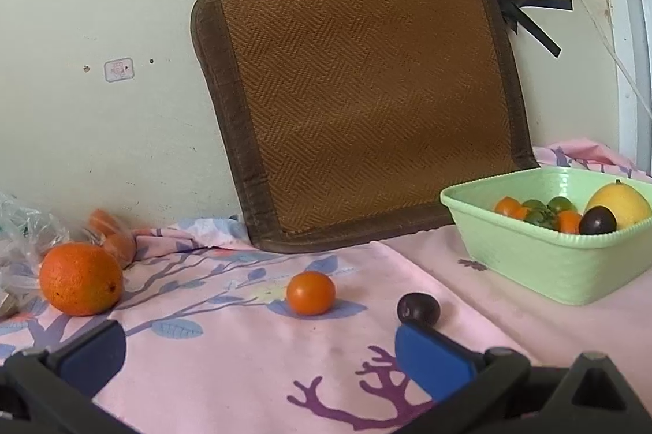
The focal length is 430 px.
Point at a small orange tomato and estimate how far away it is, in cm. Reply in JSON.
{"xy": [311, 291], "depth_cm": 27.9}
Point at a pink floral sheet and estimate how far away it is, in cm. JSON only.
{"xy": [221, 365], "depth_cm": 24.3}
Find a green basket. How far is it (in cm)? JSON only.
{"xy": [574, 270], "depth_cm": 20.9}
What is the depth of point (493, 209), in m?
0.35
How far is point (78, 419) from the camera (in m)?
0.06
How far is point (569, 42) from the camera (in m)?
0.49
